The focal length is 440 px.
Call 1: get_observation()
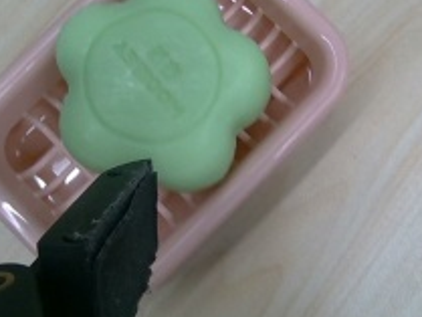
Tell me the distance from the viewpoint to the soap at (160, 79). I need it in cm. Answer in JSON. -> {"estimate_cm": 12.5}
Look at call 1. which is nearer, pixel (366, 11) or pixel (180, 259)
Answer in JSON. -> {"estimate": "pixel (180, 259)"}
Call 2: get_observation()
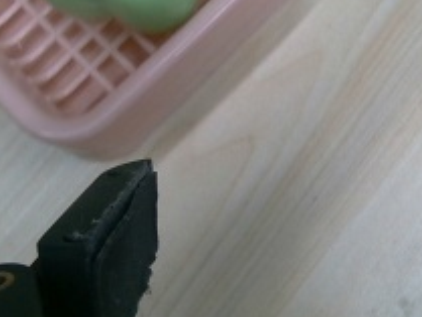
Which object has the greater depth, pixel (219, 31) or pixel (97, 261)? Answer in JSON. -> {"estimate": "pixel (219, 31)"}
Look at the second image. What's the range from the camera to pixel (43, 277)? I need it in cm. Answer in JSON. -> {"estimate_cm": 7.0}
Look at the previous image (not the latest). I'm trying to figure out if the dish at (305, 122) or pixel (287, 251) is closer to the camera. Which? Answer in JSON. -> {"estimate": "dish at (305, 122)"}
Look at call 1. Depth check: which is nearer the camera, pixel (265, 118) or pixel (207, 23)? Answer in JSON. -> {"estimate": "pixel (207, 23)"}
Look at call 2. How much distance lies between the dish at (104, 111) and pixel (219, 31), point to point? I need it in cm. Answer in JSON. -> {"estimate_cm": 4.4}
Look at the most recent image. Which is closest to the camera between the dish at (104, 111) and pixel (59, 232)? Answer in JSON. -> {"estimate": "pixel (59, 232)"}
